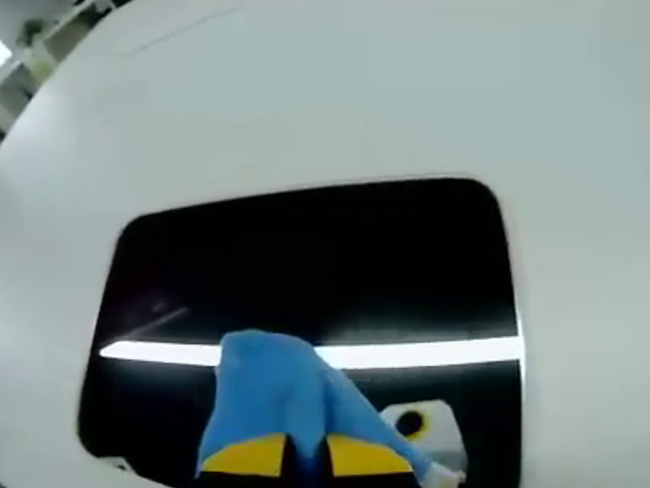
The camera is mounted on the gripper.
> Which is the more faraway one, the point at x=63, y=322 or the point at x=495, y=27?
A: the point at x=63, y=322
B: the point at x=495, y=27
B
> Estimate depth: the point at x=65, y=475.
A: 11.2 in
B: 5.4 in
B
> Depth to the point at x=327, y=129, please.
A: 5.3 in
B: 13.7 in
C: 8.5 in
C
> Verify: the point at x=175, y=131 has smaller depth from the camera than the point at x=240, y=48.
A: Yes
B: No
A
